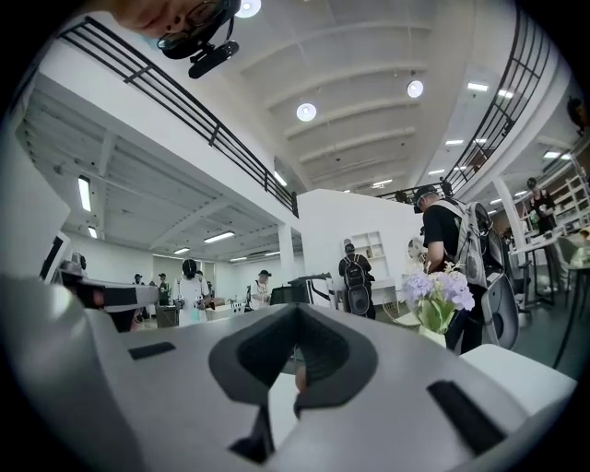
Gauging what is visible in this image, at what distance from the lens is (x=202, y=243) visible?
4.852 metres

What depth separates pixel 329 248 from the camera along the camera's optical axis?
3862mm

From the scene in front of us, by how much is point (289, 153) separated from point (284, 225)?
11.616 ft

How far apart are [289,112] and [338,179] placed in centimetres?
489.0

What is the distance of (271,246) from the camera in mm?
6644

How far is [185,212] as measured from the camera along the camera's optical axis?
8.820 ft

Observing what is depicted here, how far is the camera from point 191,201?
7.845 feet

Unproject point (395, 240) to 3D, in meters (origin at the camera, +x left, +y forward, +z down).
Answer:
(-2.591, 3.197, 0.124)

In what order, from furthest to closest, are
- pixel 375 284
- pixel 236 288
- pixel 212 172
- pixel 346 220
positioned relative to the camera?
pixel 236 288 > pixel 346 220 > pixel 375 284 > pixel 212 172

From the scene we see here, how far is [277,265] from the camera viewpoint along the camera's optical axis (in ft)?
23.890

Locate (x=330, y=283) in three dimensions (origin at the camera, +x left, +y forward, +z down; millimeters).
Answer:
(-770, 3054, 1105)

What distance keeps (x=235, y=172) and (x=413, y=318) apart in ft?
10.518

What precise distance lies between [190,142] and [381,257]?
14.362 feet

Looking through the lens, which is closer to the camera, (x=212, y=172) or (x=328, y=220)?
(x=212, y=172)

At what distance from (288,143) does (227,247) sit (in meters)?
5.331

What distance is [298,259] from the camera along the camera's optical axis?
6.795 meters

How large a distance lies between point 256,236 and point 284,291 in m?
3.126

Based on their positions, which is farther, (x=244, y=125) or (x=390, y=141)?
(x=390, y=141)

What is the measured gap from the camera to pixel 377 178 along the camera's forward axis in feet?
25.925

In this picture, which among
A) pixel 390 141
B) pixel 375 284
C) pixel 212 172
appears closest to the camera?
pixel 212 172

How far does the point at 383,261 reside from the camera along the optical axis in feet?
10.407

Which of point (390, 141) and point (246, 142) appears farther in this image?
point (390, 141)

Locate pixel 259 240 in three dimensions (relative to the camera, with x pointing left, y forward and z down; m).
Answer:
(1.547, 5.631, 0.196)
